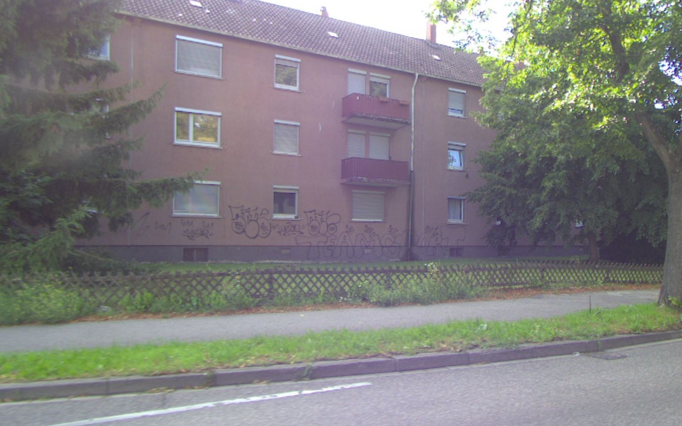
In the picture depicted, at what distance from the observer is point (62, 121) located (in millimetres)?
9888

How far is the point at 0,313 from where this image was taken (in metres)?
8.05

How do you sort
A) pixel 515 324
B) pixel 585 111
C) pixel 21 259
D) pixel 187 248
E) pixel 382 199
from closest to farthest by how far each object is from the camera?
pixel 515 324, pixel 585 111, pixel 21 259, pixel 187 248, pixel 382 199

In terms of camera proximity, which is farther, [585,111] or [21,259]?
[21,259]

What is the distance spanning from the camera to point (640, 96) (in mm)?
8049

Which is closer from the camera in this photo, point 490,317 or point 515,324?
point 515,324

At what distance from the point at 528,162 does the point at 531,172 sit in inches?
35.4

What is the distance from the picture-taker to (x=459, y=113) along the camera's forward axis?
28.6 m

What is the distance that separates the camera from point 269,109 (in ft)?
76.6

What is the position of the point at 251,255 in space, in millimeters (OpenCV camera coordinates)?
(-3800, 1720, 22825)

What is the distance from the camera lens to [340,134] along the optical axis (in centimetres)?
2501

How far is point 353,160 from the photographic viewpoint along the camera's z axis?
2406cm

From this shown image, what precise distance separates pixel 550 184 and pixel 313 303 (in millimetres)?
14060

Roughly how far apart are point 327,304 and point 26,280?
494 cm

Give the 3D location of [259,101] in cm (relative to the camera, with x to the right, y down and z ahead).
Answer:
(-350, -459, 2315)

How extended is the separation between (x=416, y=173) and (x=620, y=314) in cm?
1907

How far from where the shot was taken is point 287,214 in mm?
23646

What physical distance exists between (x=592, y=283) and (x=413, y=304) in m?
6.14

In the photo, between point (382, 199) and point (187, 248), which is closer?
point (187, 248)

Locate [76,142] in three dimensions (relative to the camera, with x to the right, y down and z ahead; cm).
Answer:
(-623, -160, 1284)

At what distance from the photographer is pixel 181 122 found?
25961 millimetres

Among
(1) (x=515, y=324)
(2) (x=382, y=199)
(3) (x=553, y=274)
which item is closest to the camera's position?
(1) (x=515, y=324)

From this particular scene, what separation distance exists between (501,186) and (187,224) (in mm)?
12862
